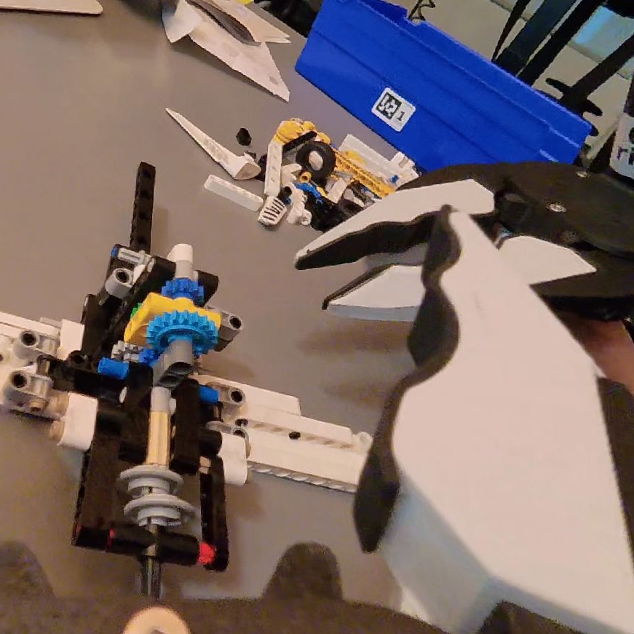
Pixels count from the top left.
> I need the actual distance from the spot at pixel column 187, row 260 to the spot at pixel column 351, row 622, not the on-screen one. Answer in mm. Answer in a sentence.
The distance from the spot at pixel column 187, row 260 to the spot at pixel column 351, row 622 is 149 mm.
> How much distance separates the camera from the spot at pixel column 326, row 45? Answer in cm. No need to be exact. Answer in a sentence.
The spot at pixel column 326, row 45 is at a depth of 66 cm.
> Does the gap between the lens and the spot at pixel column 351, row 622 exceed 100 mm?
no
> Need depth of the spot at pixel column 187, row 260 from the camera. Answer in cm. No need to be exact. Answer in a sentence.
The spot at pixel column 187, row 260 sits 19 cm from the camera.
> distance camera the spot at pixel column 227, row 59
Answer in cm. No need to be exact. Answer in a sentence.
Looking through the camera, the spot at pixel column 227, row 59 is about 55 cm away.
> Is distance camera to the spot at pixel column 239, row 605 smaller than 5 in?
yes
